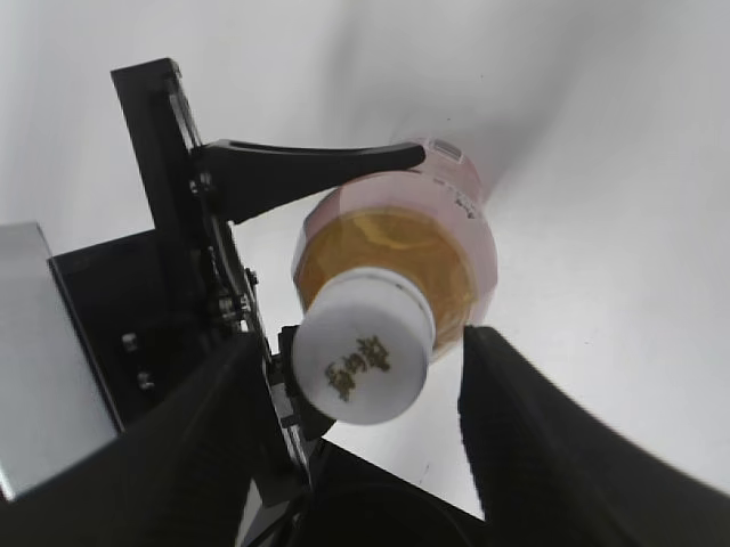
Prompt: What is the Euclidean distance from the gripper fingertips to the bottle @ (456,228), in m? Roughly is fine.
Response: It's 0.07 m.

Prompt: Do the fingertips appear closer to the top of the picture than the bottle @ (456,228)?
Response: No.

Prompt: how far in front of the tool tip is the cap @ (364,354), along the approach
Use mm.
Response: 8 mm along the approach axis.

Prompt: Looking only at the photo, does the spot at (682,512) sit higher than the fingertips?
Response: No.

